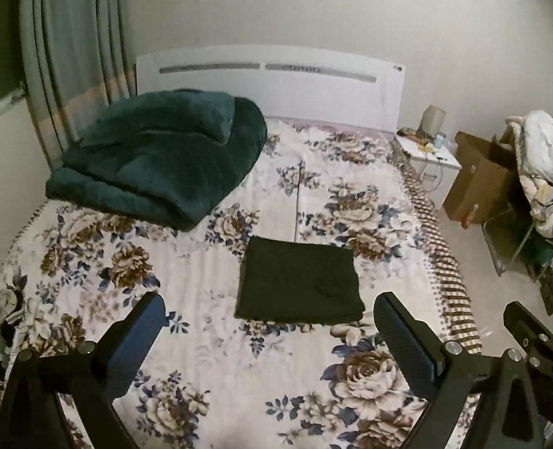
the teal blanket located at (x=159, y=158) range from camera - 0.77 m.
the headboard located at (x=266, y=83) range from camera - 1.35 m.
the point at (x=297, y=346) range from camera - 0.53 m.
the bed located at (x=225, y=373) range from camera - 0.48 m.
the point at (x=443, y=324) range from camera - 0.55 m.
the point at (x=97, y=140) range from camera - 0.81 m.
